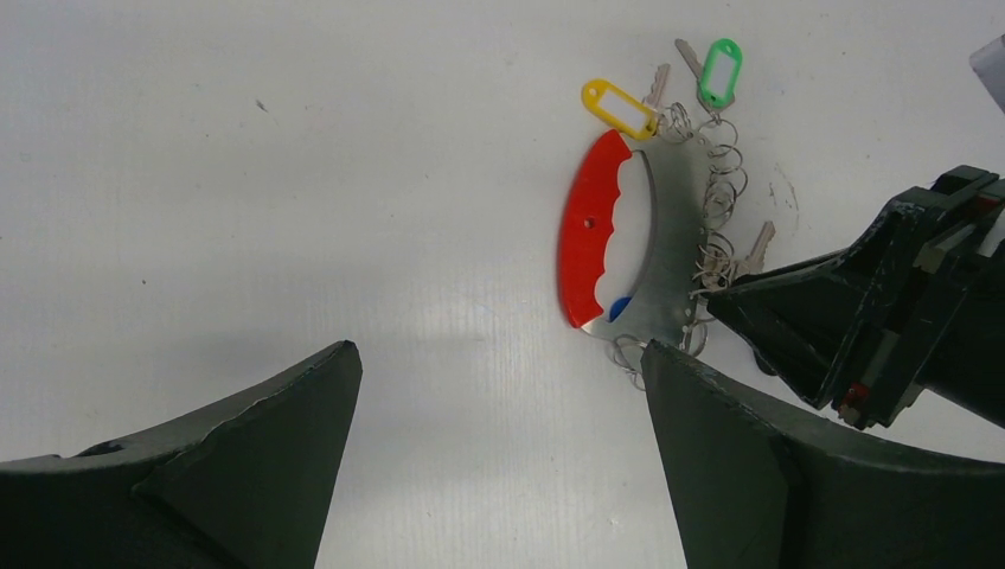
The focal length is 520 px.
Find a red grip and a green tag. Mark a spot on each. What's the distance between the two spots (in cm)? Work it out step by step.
Red grip: pixel (588, 237), depth ≈ 29.1 cm
Green tag: pixel (719, 71), depth ≈ 32.4 cm
Gap in the image plane ≈ 14.1 cm
Depth gap = 32.4 − 29.1 = 3.3 cm
Distance = √(gap in the image plane² + depth gap²) = √(14.1² + 3.3²) = 14.5 cm
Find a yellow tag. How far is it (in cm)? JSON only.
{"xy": [620, 107], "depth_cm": 30.5}
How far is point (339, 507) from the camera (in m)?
0.253
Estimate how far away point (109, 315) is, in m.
0.237
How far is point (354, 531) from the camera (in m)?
0.254
